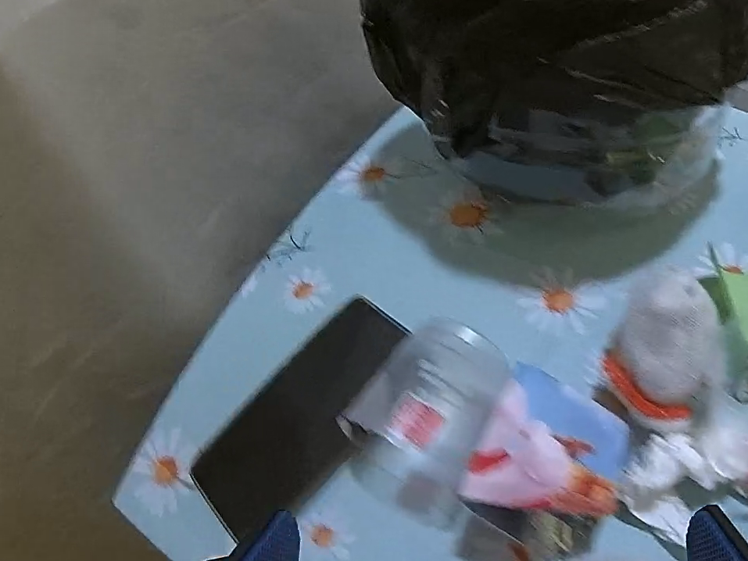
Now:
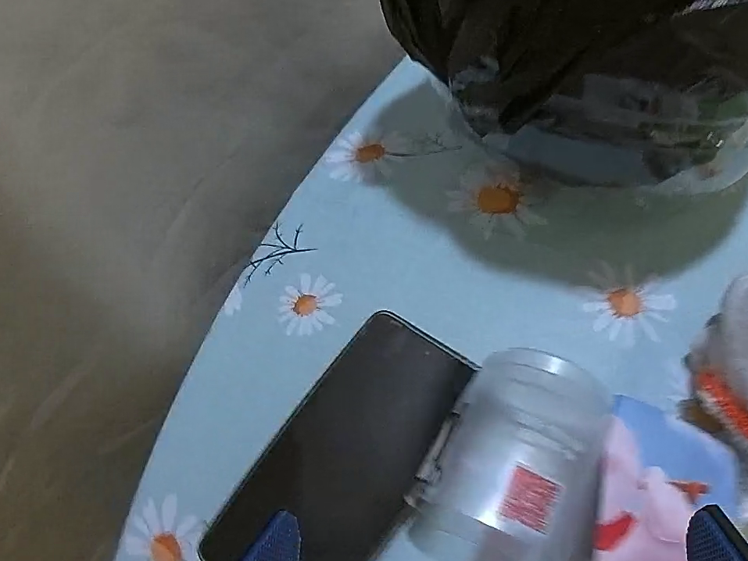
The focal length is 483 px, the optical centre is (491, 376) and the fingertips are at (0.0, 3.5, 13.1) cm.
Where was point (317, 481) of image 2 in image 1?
[288, 421]
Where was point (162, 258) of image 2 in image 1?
[194, 247]
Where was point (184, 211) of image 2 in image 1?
[217, 211]
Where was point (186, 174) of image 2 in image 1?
[219, 181]
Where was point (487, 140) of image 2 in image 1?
[452, 164]
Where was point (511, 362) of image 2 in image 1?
[434, 327]
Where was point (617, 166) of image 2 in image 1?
[562, 185]
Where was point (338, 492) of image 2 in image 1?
[303, 434]
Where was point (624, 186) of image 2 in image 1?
[572, 203]
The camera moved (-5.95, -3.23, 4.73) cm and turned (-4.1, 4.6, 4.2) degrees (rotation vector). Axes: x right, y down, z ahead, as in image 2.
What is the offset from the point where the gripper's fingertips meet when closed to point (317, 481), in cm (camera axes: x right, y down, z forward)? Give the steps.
In image 1: (288, 421)
Lens distortion: small
Without the rotation = (288, 421) rotated by (4.1, -4.6, -4.2) degrees = (245, 404)
Shift in y = 404 - 481 = -77 px
Pixels from centre = 404 - 376 = 28 px
Depth = (focal length × move down - pixels from centre × move ahead) / shift = (483 × (-3.23) - 28 × 4.73) / (-77) = (-1560.09 - 132.44) / (-77) = -1692.53 / (-77) = 22.0 cm
Right of the camera ≈ -8.4 cm
Down from the camera ≈ 5.1 cm
From the fingertips = (right, down, depth) - fingertips = (-8.4, 5.1, 22.0) - (0.0, 3.5, 13.1) = (-8.4, 1.6, 8.9) cm
Is that point where the fingertips would close? no
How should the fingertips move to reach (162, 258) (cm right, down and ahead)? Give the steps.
In image 1: (194, 247)
Lens distortion: too large to triangulate
Estimated depth ≈ 23.7 cm
Right of the camera ≈ -20.0 cm
Down from the camera ≈ -7.2 cm
From the fingertips = (right, down, depth) - fingertips = (-20.0, -7.2, 23.7) - (0.0, 3.5, 13.1) = (-20.0, -10.7, 10.6) cm
Is that point where the fingertips would close? no
